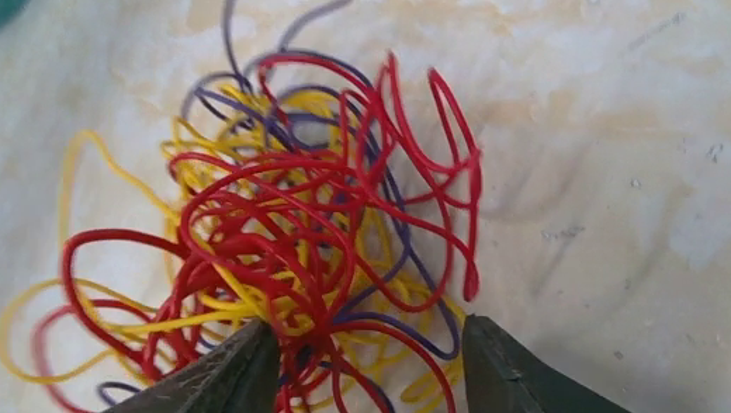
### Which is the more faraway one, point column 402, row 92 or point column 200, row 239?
Point column 402, row 92.

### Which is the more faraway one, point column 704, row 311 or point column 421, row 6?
Point column 421, row 6.

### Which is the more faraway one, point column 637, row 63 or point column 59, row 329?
Point column 59, row 329.

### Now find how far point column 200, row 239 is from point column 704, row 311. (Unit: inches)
Roughly 5.0 inches.

